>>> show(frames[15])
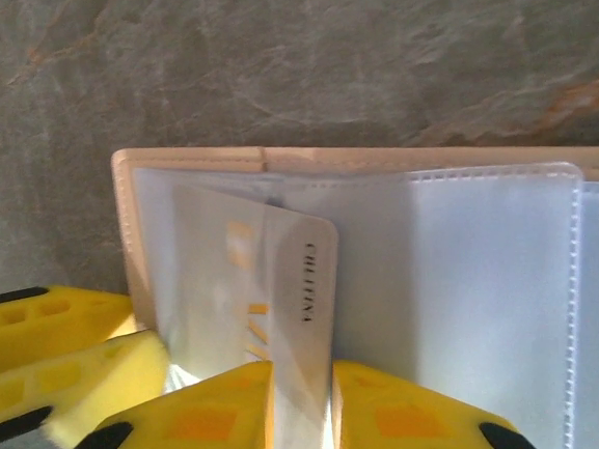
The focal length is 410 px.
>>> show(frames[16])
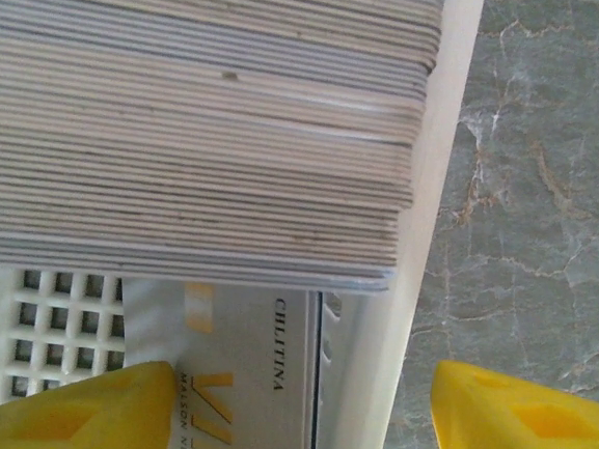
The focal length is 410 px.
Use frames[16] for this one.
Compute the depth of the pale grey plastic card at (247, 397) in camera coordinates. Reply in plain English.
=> It's about 8.2 cm away.
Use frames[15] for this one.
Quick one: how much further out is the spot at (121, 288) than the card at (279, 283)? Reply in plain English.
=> Approximately 5.9 cm.
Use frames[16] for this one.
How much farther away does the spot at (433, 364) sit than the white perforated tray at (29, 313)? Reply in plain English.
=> Close to 2.1 cm.
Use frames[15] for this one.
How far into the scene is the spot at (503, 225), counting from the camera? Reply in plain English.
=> Depth: 7.3 cm.
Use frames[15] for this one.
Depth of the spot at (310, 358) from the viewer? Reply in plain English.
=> Roughly 9.6 cm.
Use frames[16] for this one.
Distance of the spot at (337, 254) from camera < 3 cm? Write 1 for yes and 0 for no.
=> 0
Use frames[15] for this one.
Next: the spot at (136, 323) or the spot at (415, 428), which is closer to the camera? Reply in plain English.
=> The spot at (415, 428), by the look of it.
